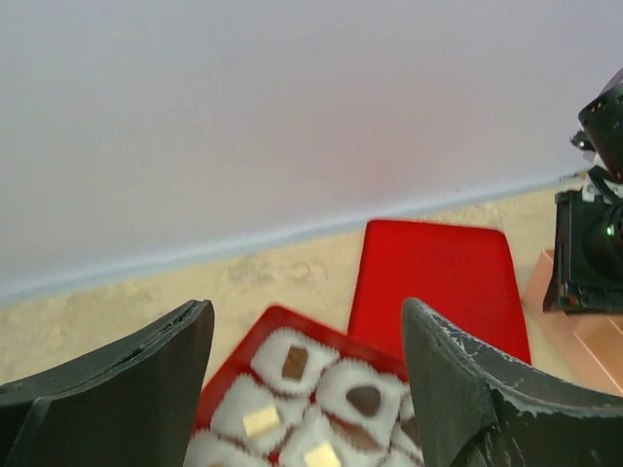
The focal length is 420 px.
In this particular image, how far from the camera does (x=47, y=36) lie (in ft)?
1.338

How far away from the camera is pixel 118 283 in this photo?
570 millimetres

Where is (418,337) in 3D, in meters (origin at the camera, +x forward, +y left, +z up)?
(0.120, -0.031, -0.030)

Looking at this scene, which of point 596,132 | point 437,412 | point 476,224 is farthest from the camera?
point 476,224

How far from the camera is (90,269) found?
1.924 ft

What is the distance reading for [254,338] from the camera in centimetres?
44.3

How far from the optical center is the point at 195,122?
0.497 metres

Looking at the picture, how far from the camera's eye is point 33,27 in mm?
401

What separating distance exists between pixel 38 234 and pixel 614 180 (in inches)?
23.95

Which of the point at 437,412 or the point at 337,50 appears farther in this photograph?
the point at 337,50

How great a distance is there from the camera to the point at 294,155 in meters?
0.559

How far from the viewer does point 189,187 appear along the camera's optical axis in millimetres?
549

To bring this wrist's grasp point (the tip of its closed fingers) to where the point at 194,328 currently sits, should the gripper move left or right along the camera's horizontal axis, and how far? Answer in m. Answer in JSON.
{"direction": "left", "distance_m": 0.033}

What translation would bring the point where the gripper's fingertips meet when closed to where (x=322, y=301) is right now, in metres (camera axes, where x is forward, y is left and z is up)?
(0.380, -0.017, -0.059)

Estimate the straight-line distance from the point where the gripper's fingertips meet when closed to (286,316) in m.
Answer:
0.309

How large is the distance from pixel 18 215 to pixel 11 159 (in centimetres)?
7.8

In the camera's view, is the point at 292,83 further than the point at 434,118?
No

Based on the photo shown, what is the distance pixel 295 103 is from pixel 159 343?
0.452 m

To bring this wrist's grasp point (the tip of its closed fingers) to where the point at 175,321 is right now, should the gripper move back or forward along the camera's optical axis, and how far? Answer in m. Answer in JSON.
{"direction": "back", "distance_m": 0.031}

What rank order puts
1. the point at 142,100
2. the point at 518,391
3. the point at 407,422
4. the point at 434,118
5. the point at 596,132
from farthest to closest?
the point at 434,118, the point at 142,100, the point at 407,422, the point at 596,132, the point at 518,391

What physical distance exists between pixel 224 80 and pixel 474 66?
1.063ft

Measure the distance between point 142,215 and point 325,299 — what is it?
26.5 centimetres

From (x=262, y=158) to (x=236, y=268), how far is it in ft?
0.506

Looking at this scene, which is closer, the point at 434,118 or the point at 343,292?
the point at 343,292

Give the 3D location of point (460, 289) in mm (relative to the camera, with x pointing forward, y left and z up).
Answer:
(530, -192, -72)

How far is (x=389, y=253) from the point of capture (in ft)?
1.917

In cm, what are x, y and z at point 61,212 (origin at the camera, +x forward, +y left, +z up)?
(52.7, 30.9, 2.6)
